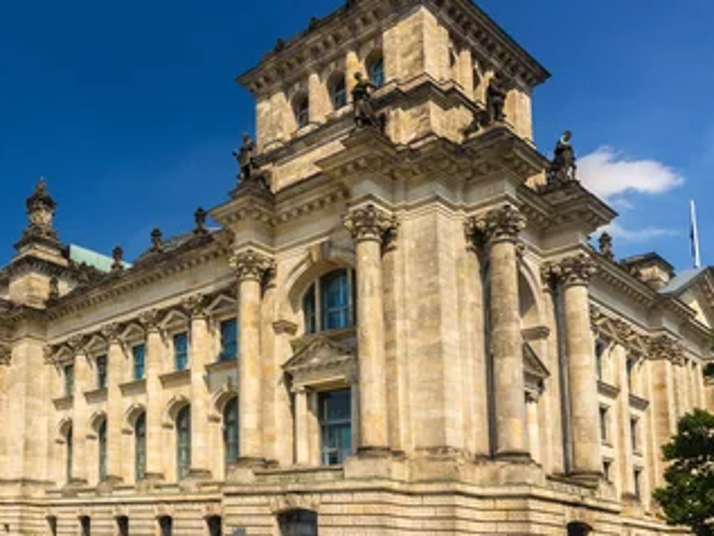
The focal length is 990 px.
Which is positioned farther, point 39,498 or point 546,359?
point 39,498

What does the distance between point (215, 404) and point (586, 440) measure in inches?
659

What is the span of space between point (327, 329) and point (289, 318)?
192 cm

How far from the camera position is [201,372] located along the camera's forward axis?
45429mm

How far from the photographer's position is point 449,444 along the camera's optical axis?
3305cm

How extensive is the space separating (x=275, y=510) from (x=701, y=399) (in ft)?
104

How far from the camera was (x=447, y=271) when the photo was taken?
35.0 m

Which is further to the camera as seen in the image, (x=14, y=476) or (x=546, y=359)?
(x=14, y=476)

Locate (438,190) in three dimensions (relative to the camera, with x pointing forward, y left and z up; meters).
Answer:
(35.41, -2.91, 2.80)

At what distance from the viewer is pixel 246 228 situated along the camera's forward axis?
131ft

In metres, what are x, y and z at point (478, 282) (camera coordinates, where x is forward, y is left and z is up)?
(35.74, -4.39, -0.52)

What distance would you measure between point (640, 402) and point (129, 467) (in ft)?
86.7

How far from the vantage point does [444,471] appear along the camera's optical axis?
32.7 metres

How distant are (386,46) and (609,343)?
19.4 meters

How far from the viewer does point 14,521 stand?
169 feet

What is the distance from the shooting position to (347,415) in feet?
122

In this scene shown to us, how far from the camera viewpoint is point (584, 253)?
1557 inches

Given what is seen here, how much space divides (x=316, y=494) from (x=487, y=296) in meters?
9.35

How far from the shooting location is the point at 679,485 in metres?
36.4

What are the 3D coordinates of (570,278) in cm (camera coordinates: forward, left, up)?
(3976, -858, -40)

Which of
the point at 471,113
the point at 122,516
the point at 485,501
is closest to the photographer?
the point at 485,501

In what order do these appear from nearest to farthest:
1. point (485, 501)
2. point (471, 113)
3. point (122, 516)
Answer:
1. point (485, 501)
2. point (471, 113)
3. point (122, 516)
